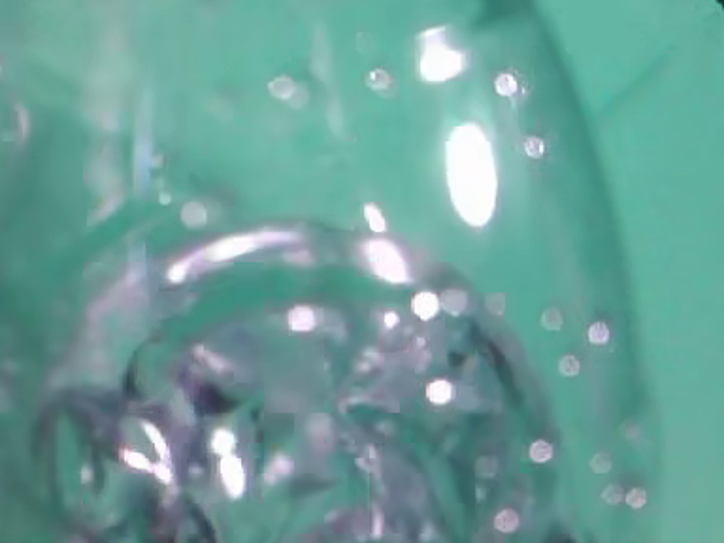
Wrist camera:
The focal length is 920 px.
| more distant: the point at (681, 234) or the point at (700, 500) | the point at (681, 234) |
| more distant: the point at (643, 408) or the point at (611, 59) | the point at (611, 59) |
| the point at (691, 291) depth value | 0.366 meters |
| sensor-to-point at (719, 408) distance | 0.342 meters |
| straight-line distance the point at (611, 59) to the point at (698, 266) | 0.106 meters |
| the point at (698, 266) depth from viewpoint | 0.373 meters |
| the point at (700, 500) distance from the point at (691, 291) | 0.083 meters |
